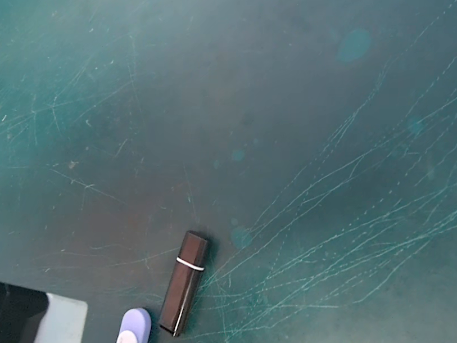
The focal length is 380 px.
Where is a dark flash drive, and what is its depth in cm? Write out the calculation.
Pixel: (188, 271)
Opposite edges: (168, 331), (199, 235)
Size in the image = sqrt((199 - 168)**2 + (331 - 235)**2) = 101 px
Real size ~ 5.6 cm
Depth = focal length * real size / size in the image = 380 * 5.6 / 101 = 21.1 cm
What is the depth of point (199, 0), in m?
0.258
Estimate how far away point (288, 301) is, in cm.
20.7
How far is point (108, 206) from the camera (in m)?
0.266
